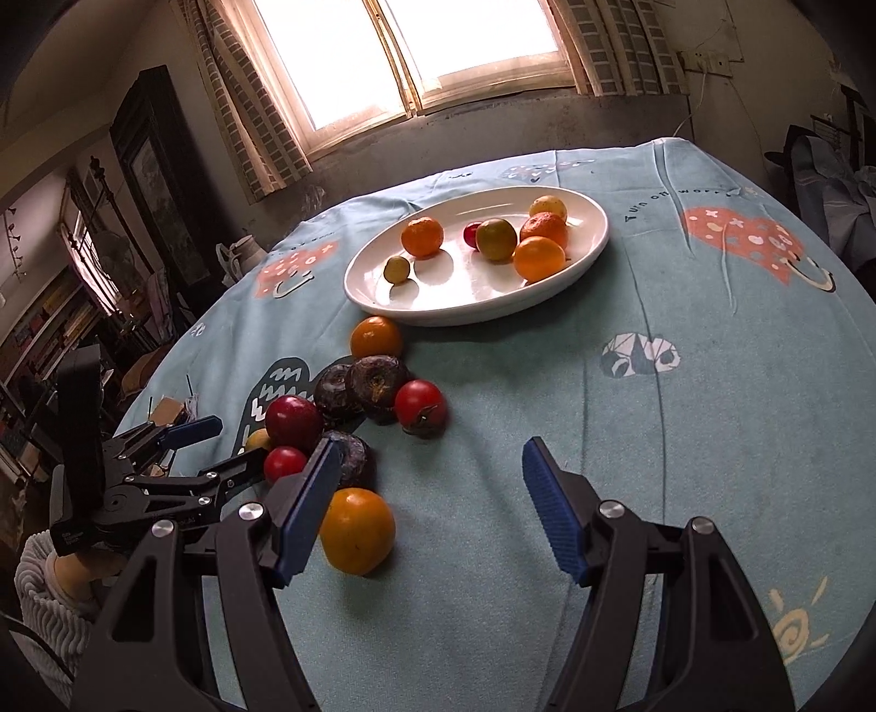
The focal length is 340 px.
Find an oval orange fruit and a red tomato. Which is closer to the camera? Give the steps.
Oval orange fruit: at (548, 226), depth: about 25.2 cm
Red tomato: at (421, 406), depth: about 18.2 cm
Compare the depths: 18.2 < 25.2
Closer: red tomato
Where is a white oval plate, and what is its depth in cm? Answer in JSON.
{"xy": [451, 287], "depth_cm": 29.1}
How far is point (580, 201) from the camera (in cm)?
29.0
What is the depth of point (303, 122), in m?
1.087
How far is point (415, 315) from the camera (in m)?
0.225
